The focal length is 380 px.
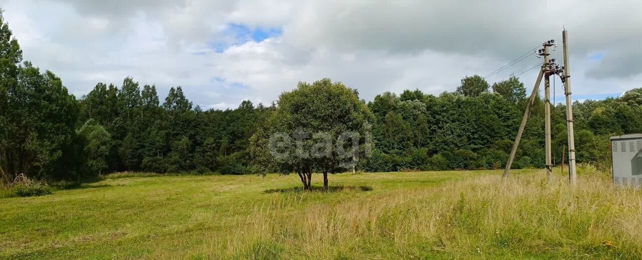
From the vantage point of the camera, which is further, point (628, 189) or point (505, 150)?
point (505, 150)

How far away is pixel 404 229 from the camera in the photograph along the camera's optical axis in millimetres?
7148

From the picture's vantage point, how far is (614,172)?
1332 cm

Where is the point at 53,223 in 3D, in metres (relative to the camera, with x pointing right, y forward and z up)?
(-8.88, 12.46, -3.08)

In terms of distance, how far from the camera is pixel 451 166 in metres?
47.8

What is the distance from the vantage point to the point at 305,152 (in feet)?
61.8

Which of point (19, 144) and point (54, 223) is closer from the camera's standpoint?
point (54, 223)

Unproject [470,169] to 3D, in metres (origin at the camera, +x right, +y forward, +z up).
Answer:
(18.53, 46.50, -4.91)

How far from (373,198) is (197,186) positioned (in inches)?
797

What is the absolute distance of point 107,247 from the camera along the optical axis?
8.58 m

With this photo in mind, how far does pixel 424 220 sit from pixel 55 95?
98.8ft

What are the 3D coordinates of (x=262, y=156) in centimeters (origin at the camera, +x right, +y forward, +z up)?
(-318, 2027, -141)

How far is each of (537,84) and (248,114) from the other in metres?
50.3

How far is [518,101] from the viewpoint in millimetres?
66000

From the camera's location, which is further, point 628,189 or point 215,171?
point 215,171

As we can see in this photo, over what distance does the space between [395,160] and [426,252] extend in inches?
1682

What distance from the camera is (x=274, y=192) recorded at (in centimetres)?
2139

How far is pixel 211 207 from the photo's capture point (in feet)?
50.8

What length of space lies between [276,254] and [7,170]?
96.6ft

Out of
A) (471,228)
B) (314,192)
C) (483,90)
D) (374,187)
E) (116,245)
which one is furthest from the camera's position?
(483,90)

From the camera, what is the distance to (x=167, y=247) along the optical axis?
802cm

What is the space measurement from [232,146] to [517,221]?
178ft

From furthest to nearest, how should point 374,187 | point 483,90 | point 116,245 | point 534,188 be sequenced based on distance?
1. point 483,90
2. point 374,187
3. point 534,188
4. point 116,245
